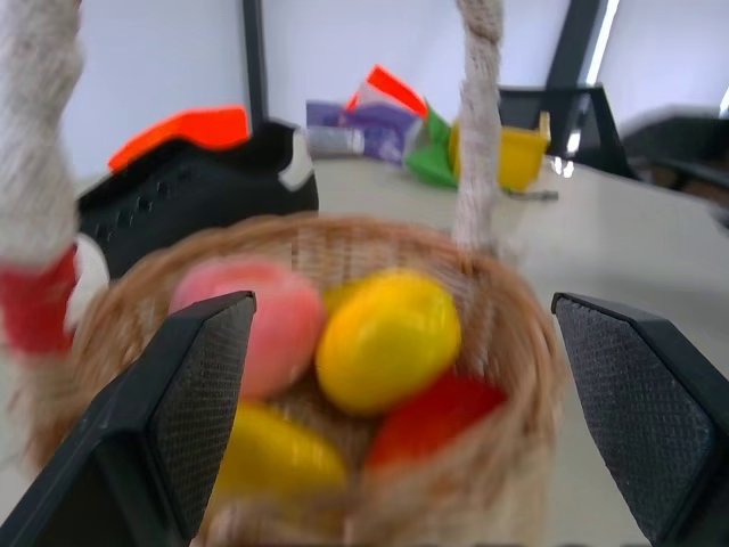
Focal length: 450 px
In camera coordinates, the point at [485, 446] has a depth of 13.2 cm.
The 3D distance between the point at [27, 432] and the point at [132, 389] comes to 9.9 cm.
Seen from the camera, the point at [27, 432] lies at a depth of 13.0 cm.
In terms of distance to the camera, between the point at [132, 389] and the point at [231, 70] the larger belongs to the point at [231, 70].
